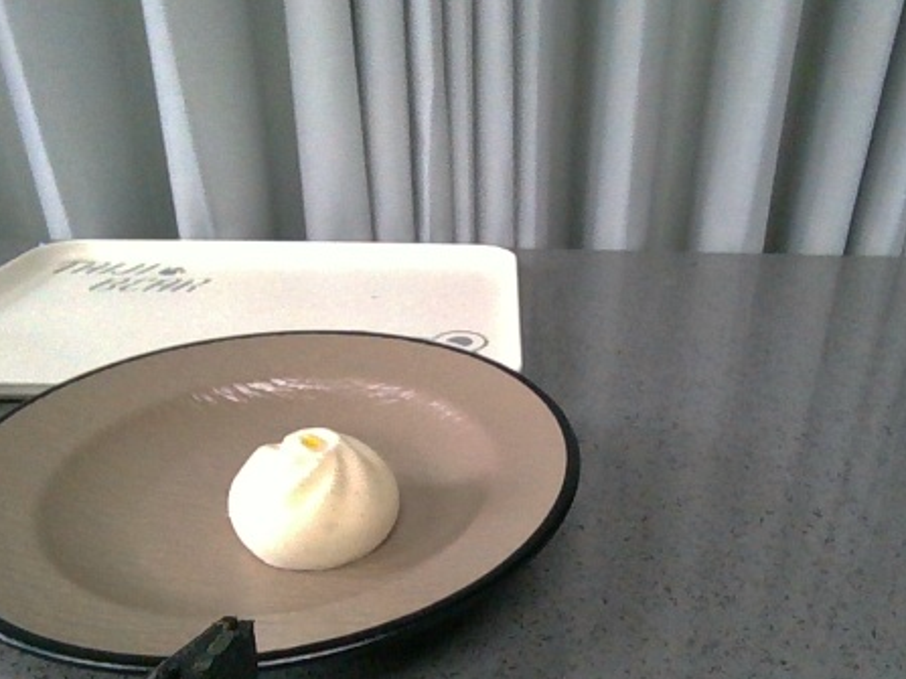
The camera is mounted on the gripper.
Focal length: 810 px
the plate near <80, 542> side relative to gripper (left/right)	left
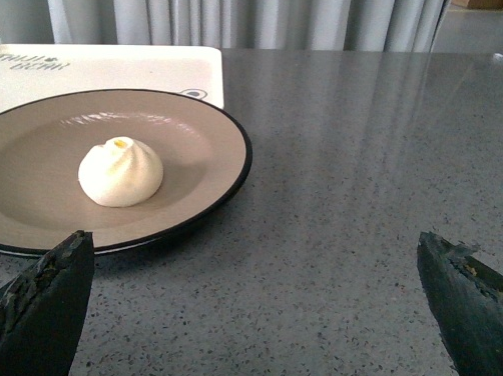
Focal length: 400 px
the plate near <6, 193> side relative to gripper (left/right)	left
